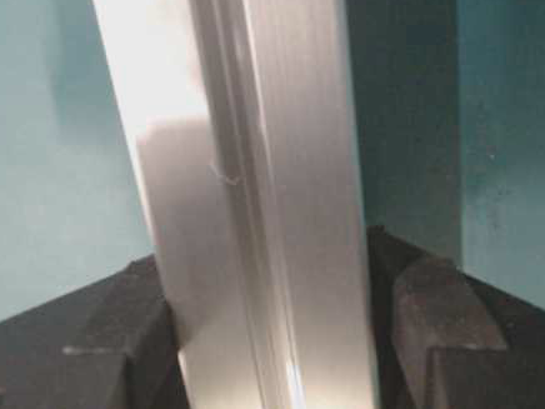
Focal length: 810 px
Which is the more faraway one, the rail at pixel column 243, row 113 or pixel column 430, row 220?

Pixel column 430, row 220 is the farther one.

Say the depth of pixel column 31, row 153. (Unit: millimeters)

Depth: 163mm.

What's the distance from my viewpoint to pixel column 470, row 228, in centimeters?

About 16.7cm.

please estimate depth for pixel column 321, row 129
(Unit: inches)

Looks like 4.1in.

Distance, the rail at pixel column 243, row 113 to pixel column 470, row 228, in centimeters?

7.7cm

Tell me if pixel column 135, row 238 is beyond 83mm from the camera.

yes

